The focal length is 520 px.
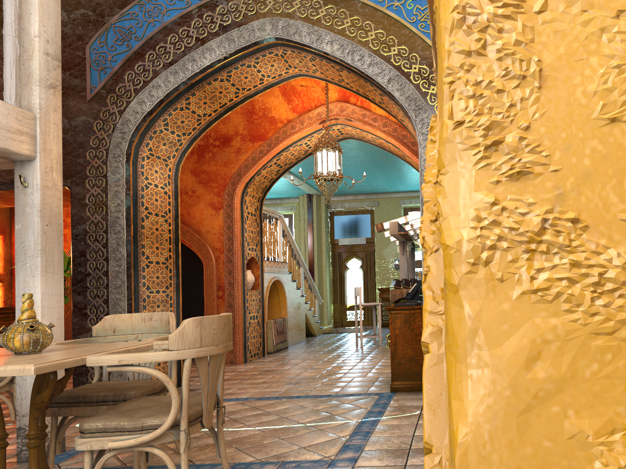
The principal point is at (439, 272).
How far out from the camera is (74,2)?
21.4ft

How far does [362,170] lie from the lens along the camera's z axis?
13.9 m

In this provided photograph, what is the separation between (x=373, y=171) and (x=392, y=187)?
237 cm

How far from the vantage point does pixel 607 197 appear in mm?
447

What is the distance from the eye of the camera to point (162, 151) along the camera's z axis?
7020 millimetres

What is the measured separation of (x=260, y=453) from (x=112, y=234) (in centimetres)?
387

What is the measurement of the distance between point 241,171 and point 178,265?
2.78m

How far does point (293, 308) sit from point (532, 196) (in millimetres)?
12729

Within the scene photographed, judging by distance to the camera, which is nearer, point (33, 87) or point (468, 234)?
point (468, 234)

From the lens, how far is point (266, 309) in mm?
10797

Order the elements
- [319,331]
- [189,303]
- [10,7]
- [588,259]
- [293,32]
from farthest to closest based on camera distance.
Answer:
[319,331], [189,303], [293,32], [10,7], [588,259]

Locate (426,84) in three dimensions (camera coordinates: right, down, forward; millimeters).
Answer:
(-187, -2274, 6320)

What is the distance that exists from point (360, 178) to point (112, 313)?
9.25 metres

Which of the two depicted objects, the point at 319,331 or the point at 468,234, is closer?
the point at 468,234

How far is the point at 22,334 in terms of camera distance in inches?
110

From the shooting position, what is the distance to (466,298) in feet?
1.48

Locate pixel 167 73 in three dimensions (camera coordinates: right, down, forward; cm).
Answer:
(-335, -243, 637)

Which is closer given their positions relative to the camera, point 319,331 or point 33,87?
point 33,87

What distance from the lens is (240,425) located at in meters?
5.08

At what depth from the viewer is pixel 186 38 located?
644 centimetres

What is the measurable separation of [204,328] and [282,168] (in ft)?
27.1

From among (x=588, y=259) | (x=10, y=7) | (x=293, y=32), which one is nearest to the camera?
(x=588, y=259)

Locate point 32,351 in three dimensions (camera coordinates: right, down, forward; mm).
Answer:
(-2225, 439, 2865)
